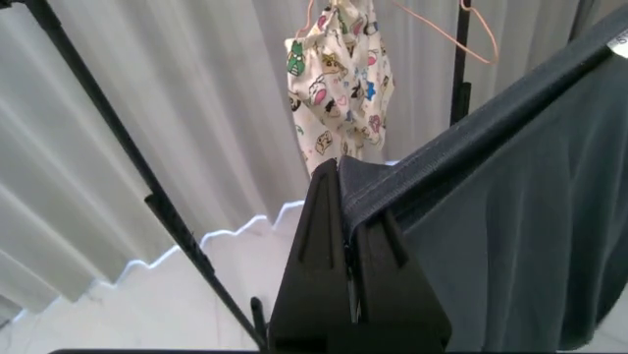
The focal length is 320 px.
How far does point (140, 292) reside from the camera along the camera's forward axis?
1.381 meters

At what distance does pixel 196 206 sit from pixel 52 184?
53.0cm

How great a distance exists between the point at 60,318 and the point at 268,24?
1490mm

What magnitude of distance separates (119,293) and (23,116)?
80.8cm

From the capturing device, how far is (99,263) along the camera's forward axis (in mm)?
1382

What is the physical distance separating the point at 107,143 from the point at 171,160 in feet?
0.741

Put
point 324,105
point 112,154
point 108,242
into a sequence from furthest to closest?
1. point 108,242
2. point 112,154
3. point 324,105

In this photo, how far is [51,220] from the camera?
3.971 feet

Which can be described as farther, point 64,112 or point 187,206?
point 187,206

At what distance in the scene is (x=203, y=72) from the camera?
1121mm

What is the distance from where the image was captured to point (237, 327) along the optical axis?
1173mm

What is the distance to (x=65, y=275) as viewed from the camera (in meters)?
1.362

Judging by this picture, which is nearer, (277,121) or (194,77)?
(194,77)

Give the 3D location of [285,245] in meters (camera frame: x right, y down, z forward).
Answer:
(-0.118, 0.294, 1.425)

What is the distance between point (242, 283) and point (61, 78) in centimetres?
95.8

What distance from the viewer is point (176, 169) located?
1301mm

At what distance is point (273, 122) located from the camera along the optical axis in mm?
1314

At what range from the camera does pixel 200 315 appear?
49.01 inches

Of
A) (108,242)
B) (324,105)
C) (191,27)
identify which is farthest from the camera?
(108,242)

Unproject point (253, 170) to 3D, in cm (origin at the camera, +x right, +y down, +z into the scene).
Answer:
(-25.6, -3.8, 141.5)

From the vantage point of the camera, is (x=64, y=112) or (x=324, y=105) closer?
(x=324, y=105)

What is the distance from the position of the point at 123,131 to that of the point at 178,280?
40.72 inches

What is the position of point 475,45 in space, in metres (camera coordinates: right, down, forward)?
(0.728, -0.593, 1.406)
